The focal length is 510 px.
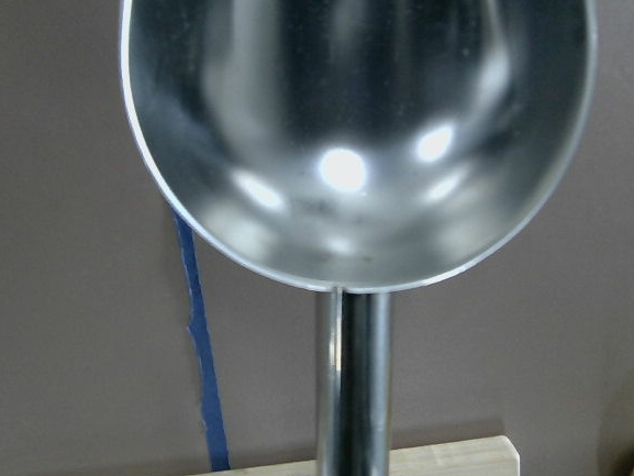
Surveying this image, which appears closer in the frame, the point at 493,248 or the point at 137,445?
the point at 493,248

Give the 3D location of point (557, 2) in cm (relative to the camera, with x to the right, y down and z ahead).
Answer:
(6.1, -6.0, 13.0)

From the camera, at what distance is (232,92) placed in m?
0.139

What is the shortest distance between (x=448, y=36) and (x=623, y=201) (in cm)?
14.8

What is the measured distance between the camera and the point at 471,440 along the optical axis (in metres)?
0.267

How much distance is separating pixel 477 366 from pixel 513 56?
0.167 metres

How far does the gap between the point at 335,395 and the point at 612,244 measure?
0.629 ft

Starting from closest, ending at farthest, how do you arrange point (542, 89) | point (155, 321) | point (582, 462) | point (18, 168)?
1. point (542, 89)
2. point (18, 168)
3. point (155, 321)
4. point (582, 462)

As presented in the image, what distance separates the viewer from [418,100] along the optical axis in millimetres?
148

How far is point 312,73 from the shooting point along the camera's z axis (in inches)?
5.77

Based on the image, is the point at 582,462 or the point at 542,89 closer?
the point at 542,89

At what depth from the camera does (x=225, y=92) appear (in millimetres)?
138

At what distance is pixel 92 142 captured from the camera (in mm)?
213

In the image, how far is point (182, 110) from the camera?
13.1 centimetres

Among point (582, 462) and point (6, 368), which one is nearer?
point (6, 368)

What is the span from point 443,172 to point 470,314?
125 millimetres

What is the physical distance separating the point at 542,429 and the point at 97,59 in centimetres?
27.9

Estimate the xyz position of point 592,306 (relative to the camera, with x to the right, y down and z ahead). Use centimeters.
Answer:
(13.6, 3.4, 25.3)

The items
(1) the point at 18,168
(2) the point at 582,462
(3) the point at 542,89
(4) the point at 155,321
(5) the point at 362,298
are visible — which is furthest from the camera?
(2) the point at 582,462

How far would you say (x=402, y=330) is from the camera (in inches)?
9.81

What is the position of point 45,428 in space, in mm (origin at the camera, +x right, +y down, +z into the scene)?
(-135, 95, 250)

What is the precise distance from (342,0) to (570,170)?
145mm

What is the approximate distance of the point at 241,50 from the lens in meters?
0.139
